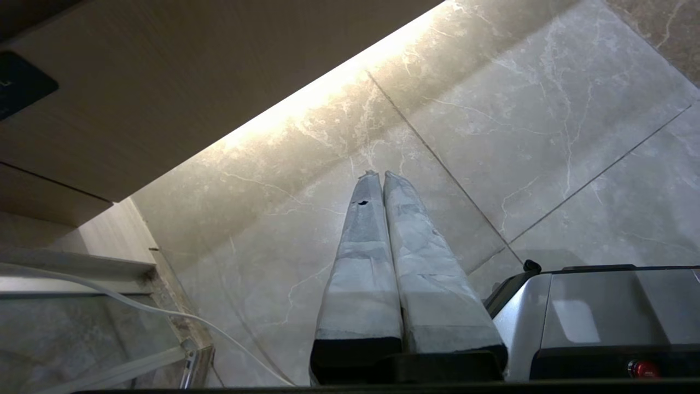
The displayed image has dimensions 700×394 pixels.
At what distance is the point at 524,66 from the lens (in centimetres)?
75.8

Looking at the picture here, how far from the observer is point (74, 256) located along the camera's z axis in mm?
423

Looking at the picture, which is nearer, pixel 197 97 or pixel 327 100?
pixel 197 97

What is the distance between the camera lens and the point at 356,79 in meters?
0.727

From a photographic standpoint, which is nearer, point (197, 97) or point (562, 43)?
point (197, 97)

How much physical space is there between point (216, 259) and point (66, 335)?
269 millimetres

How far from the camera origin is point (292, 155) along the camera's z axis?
678mm

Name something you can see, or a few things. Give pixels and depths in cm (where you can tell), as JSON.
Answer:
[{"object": "thin white cable", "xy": [157, 310]}, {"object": "drawer", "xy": [164, 98], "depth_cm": 42.5}]

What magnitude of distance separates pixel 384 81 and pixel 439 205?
0.284m

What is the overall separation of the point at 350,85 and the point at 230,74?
32.2 cm

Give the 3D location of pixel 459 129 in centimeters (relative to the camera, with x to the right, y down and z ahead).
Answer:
(22.8, -13.6, 71.0)

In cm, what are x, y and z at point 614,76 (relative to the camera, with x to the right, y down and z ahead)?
(59.2, -26.2, 76.2)

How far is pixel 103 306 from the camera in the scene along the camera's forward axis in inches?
17.31

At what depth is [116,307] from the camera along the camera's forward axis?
1.508ft

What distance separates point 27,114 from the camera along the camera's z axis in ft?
1.095

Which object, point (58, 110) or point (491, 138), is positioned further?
point (491, 138)

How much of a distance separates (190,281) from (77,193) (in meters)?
0.233

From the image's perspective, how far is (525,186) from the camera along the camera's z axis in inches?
27.04
